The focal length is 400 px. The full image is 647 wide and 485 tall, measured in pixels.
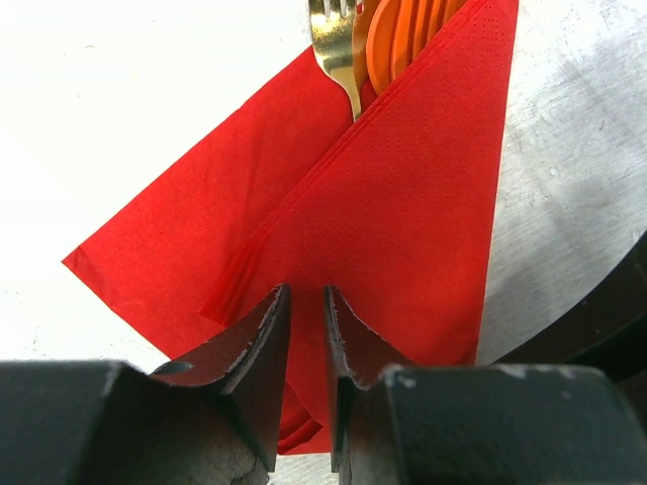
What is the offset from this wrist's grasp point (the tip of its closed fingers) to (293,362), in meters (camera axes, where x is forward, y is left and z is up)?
(0.007, 0.006, -0.028)

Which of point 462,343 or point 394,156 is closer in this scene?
point 394,156

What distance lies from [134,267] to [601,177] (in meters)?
0.189

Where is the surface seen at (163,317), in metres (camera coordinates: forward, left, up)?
(0.154, 0.061, -0.027)

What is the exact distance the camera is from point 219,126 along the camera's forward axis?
0.465ft

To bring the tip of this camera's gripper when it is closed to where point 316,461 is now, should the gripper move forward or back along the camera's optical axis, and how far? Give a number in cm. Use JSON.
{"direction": "forward", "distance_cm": 2.7}

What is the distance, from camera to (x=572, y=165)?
0.524ft

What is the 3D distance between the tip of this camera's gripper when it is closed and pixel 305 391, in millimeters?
42

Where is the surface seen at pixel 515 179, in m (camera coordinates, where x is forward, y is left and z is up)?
(0.158, -0.078, 0.027)

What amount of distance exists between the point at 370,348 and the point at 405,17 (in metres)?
0.106

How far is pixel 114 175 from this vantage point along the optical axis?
0.142 metres

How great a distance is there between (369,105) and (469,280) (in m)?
0.076

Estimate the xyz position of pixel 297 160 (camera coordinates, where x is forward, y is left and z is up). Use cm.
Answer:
(14.6, 0.9, 3.2)

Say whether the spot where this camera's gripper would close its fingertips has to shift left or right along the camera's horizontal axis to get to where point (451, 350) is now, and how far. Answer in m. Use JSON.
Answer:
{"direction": "right", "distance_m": 0.057}

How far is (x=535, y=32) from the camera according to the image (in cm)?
14.7

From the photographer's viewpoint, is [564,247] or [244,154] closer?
[244,154]

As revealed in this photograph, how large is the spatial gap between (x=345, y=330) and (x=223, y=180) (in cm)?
7.8

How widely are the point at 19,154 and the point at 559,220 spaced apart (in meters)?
0.207

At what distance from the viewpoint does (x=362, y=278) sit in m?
0.149

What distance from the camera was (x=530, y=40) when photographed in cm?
14.7

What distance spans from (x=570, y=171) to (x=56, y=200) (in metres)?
0.198

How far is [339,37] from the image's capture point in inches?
5.44

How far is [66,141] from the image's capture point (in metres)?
0.137

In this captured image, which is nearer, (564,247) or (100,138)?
(100,138)

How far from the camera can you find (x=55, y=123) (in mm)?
136
